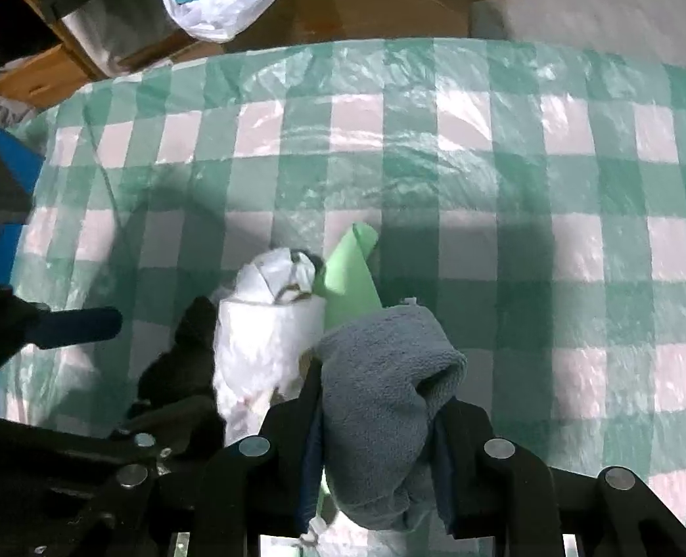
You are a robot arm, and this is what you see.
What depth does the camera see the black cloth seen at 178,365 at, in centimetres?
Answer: ~18.4 cm
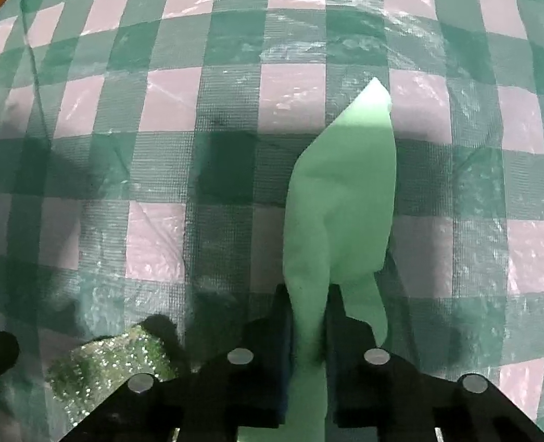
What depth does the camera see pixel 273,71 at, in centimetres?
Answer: ~13.7 cm
